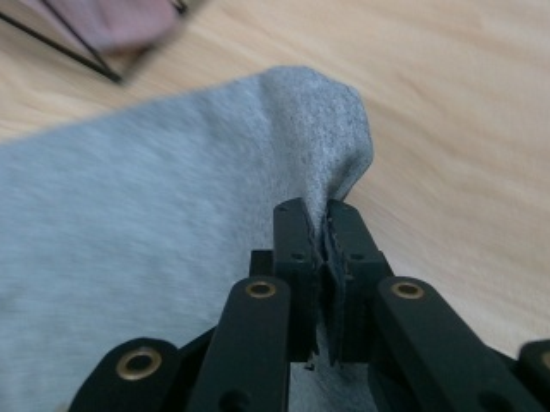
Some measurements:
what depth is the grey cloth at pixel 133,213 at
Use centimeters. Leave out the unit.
18.4
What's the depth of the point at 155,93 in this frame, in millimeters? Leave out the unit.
215
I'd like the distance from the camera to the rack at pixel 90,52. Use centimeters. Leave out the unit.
20.8
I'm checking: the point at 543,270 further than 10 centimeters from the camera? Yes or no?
yes
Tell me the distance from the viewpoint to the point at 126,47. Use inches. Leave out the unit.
8.9
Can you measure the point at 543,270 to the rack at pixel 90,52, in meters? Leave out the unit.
0.252
